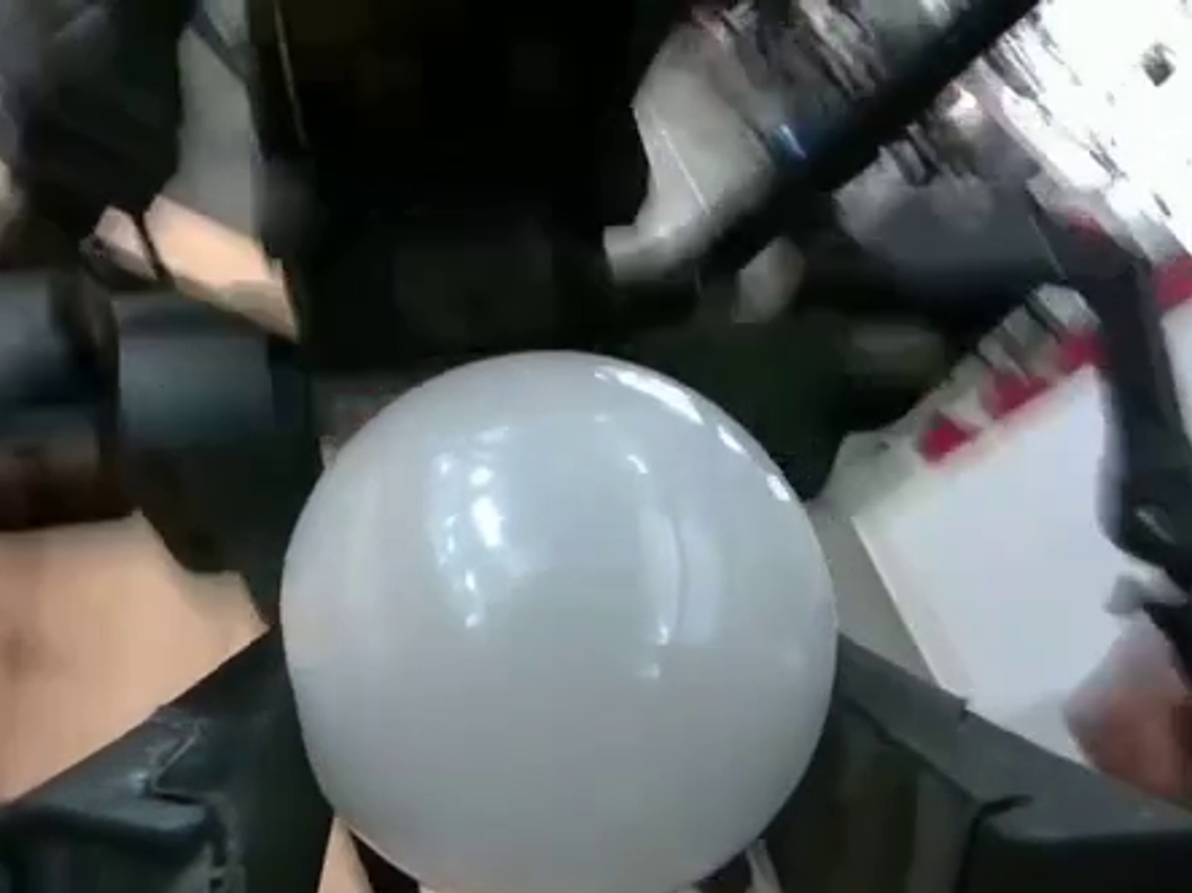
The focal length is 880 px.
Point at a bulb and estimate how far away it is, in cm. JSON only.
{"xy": [558, 606], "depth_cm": 7.2}
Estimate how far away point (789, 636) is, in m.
0.075
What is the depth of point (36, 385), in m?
0.119
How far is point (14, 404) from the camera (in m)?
0.119
